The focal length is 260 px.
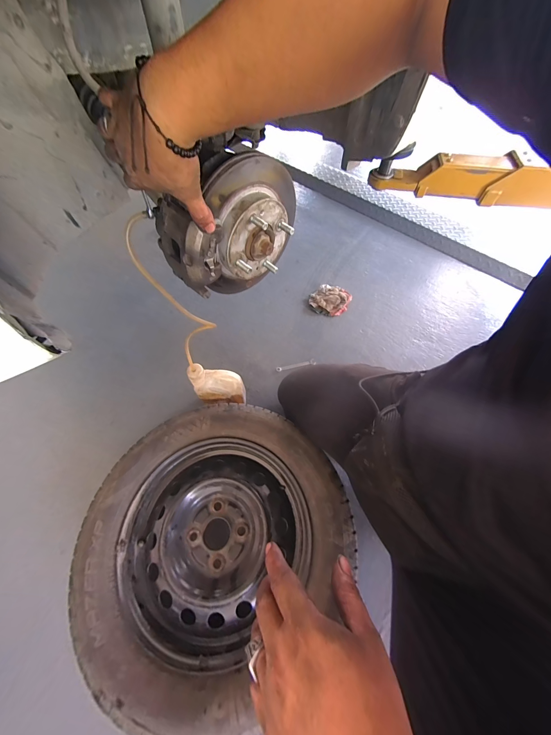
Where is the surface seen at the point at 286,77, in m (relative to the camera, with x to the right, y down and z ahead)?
(0.009, -0.238, 0.210)

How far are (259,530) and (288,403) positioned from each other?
0.288m

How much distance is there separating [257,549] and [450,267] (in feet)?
4.165

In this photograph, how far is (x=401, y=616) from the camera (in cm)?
33.7

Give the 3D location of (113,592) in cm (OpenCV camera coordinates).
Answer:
(-30.2, 42.0, 50.4)

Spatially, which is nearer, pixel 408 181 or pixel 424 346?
pixel 408 181

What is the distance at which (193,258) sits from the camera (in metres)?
0.371

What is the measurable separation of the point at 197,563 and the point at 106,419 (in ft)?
1.689

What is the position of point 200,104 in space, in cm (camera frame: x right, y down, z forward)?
(-6.4, -22.2, 21.8)

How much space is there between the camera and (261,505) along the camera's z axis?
57.9 cm

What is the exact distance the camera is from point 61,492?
72.6cm

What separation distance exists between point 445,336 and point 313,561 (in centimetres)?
84.8

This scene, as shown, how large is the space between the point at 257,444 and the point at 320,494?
0.176 meters

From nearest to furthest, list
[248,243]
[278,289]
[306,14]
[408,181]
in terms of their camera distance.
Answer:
[306,14], [248,243], [408,181], [278,289]

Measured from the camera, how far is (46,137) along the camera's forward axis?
0.390 metres

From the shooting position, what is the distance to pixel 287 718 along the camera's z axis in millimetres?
167

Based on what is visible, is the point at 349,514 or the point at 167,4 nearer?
the point at 167,4

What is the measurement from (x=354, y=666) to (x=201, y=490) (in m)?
0.467

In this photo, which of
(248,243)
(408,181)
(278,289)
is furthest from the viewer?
(278,289)

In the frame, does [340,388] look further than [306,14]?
Yes

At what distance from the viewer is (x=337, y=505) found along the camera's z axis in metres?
0.562

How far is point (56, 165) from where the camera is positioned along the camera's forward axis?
41.5 cm

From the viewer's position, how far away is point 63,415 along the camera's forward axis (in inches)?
31.78
